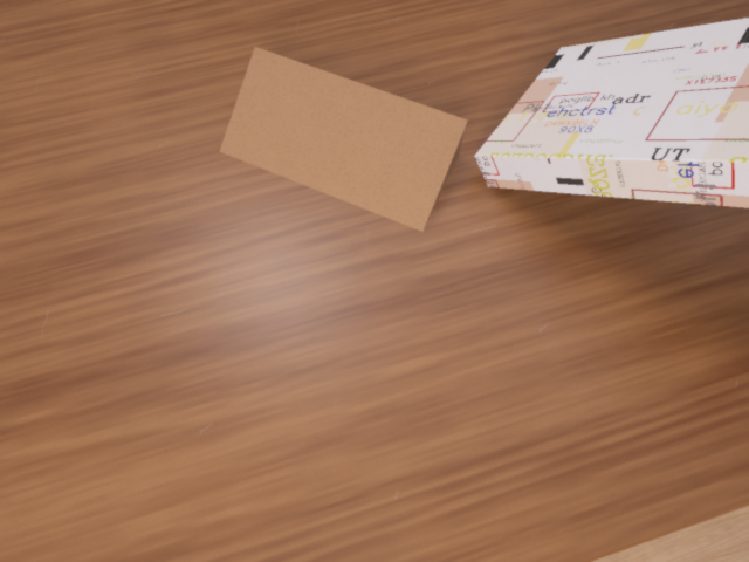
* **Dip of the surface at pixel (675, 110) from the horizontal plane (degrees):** 36 deg
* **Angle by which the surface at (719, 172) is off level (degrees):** 90 deg
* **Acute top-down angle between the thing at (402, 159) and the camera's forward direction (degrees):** 64 deg
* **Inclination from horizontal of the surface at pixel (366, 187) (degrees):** 28 deg
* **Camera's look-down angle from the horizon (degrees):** 67 deg
